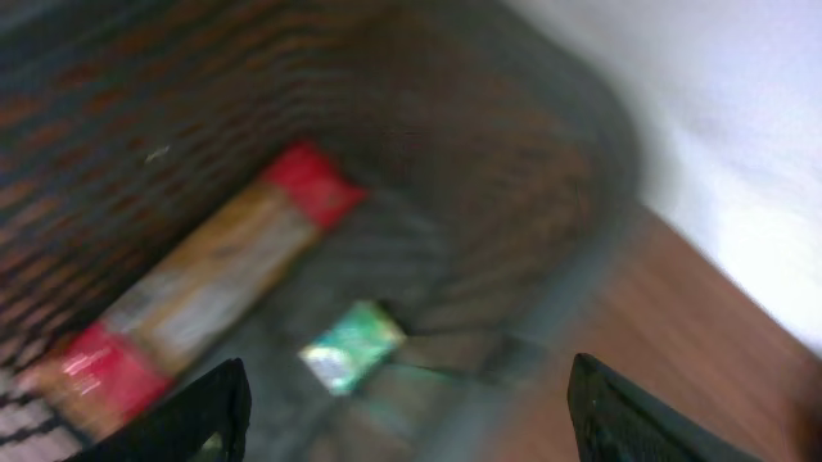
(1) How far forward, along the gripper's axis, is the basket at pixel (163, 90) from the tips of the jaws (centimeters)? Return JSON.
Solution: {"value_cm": 22.5}
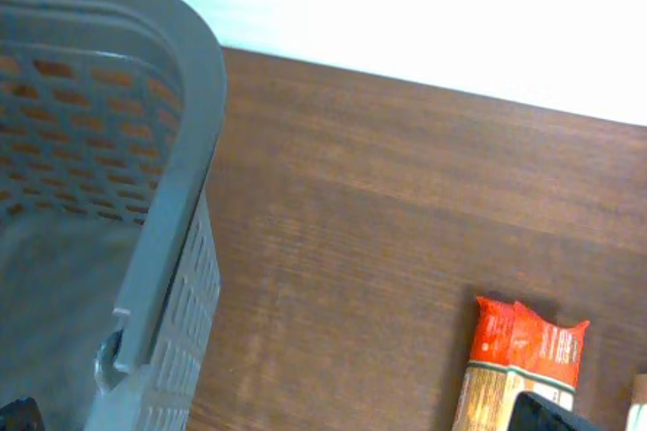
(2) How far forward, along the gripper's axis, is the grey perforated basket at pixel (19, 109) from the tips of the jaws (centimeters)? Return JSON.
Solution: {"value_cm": 25.1}
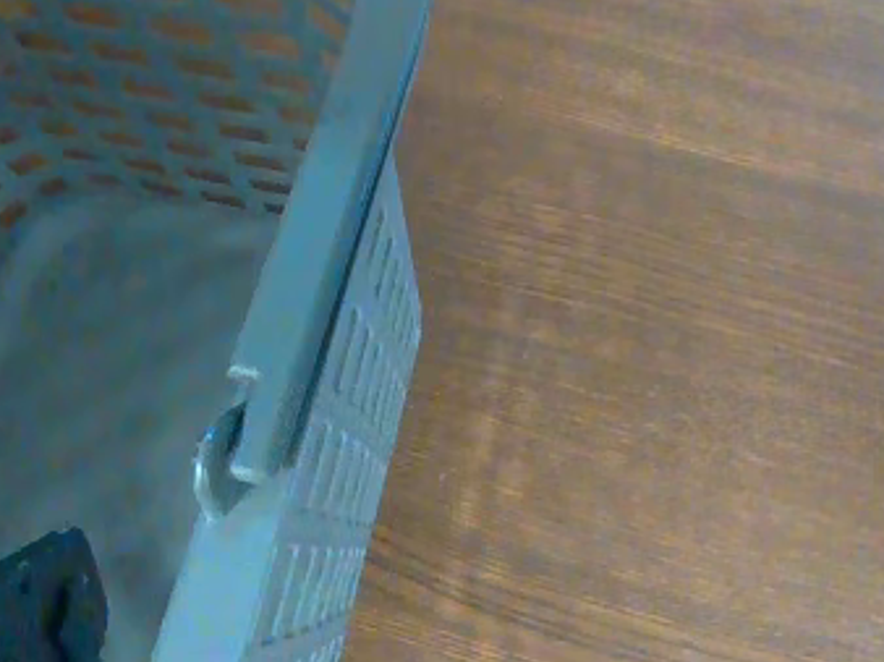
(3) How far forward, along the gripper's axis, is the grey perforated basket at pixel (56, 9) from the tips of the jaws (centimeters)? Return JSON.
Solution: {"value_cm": 25.7}
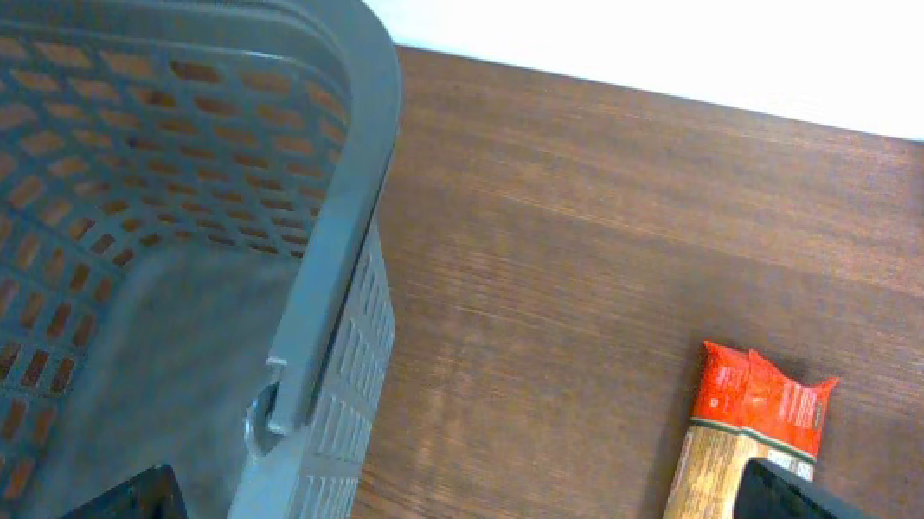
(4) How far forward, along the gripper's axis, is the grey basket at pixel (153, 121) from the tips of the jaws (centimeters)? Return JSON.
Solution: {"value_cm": 25.6}
